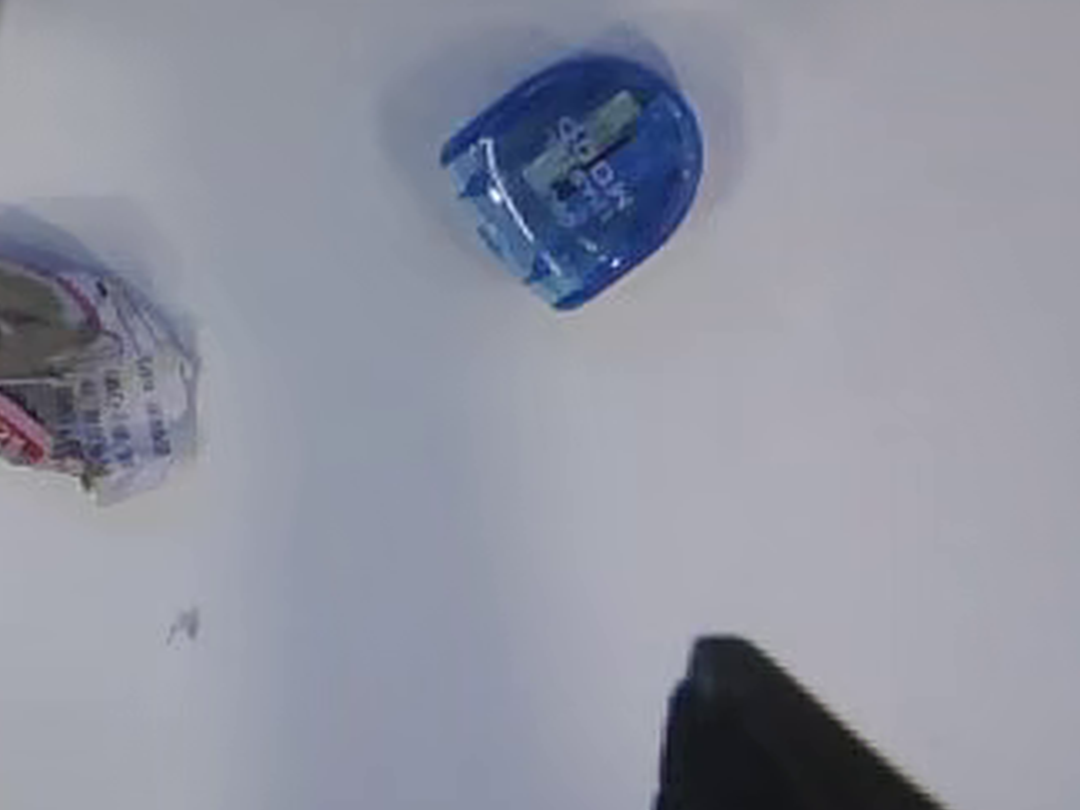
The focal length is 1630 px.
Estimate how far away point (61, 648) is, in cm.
32.2
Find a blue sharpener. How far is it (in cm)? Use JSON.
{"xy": [581, 171], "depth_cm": 27.0}
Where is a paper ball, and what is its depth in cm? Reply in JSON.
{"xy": [45, 365], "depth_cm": 29.0}
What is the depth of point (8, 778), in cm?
32.9
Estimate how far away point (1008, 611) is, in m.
0.287
